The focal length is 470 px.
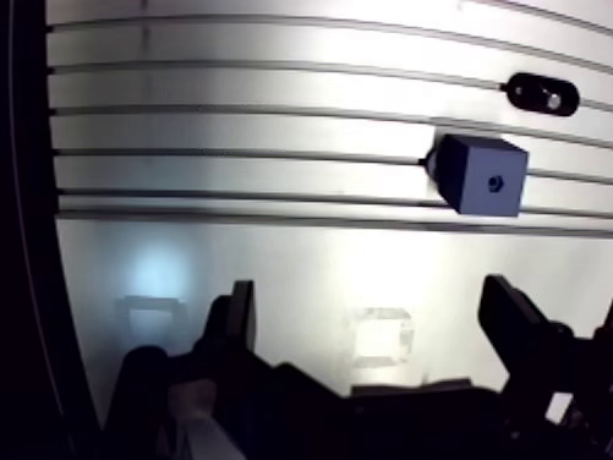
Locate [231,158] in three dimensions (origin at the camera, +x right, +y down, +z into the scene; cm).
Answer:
(-8.3, -8.0, 51.7)

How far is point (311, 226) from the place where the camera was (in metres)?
0.542

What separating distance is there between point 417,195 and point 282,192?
16.0 cm

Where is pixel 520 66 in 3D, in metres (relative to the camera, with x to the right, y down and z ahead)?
(0.254, -0.193, 0.490)

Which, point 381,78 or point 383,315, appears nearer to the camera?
point 381,78

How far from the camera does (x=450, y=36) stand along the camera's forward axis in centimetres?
48.1

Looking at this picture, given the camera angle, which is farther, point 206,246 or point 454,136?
point 206,246

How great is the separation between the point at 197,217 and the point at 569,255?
0.497 meters

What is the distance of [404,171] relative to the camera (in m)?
0.535

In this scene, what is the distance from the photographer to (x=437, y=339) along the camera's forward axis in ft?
2.033

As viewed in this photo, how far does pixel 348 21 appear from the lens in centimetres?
47.1

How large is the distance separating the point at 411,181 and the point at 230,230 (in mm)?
218

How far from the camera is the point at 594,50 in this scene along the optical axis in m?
0.482

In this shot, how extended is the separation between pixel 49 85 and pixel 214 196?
24.1 cm

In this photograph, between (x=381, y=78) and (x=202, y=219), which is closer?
(x=381, y=78)

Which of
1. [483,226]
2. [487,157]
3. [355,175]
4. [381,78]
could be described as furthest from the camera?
[483,226]

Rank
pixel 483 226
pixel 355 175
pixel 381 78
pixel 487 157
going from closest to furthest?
pixel 487 157, pixel 381 78, pixel 355 175, pixel 483 226

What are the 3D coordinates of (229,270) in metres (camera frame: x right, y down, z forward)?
(-0.092, 0.049, 0.557)

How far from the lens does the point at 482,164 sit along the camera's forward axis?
46.3cm

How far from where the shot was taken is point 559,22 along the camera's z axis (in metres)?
0.469

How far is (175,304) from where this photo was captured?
22.41 inches

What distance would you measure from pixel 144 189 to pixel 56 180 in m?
0.116

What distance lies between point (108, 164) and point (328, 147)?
0.255 m
